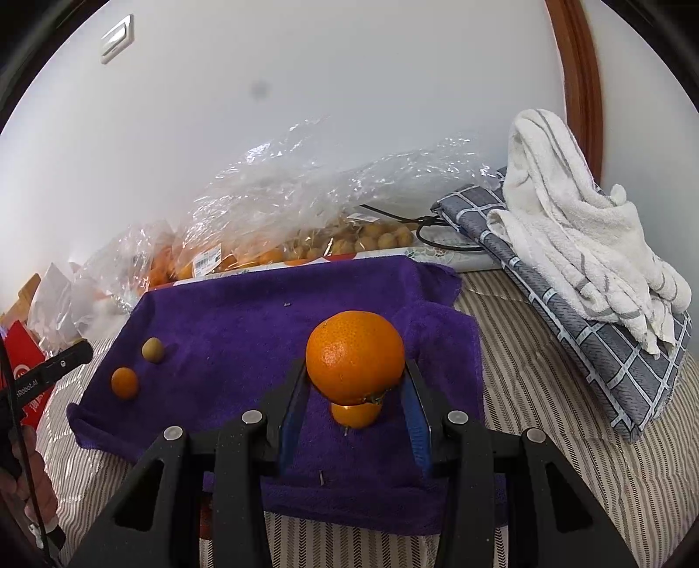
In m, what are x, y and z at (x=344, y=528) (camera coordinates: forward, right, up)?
(0.111, -0.006, -0.131)

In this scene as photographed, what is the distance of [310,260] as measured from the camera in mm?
288

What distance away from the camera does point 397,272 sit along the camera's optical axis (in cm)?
24.0

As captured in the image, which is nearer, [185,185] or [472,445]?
[472,445]

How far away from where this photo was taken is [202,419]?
0.17 meters

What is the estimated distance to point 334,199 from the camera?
0.27 metres

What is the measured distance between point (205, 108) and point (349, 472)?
0.48m

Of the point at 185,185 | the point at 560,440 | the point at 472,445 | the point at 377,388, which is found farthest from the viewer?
the point at 185,185

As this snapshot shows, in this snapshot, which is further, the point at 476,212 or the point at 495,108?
the point at 495,108

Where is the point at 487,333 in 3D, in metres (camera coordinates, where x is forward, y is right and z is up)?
(0.209, 0.113, -0.031)

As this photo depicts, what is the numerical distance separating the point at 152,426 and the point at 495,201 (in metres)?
0.41

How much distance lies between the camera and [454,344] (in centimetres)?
16.1

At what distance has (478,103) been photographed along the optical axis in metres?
0.30

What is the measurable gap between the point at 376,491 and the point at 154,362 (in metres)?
0.25

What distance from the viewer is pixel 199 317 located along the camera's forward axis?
10.70 inches

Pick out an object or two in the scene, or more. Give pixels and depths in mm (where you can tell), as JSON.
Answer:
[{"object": "longan", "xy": [153, 350], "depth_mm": 218}, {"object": "large orange", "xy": [355, 354], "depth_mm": 96}, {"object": "grey checked cloth", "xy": [612, 358]}, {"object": "white towel", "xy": [581, 236], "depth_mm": 158}, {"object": "small orange", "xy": [125, 382]}]

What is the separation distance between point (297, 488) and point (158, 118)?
1.707 feet

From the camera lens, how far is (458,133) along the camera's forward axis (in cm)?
33.4
